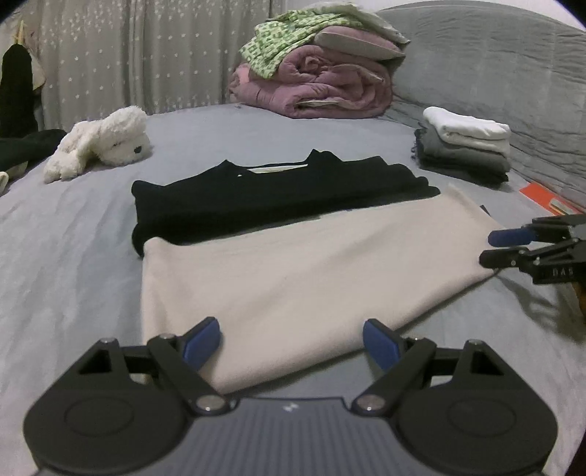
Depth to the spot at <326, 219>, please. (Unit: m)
About 0.257m.
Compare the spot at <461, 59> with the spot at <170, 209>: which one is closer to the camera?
The spot at <170, 209>.
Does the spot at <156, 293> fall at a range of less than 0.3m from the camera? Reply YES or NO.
YES.
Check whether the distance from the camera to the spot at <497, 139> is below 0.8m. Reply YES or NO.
YES.
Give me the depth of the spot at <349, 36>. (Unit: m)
About 0.744m.
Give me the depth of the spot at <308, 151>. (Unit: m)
About 0.493m.
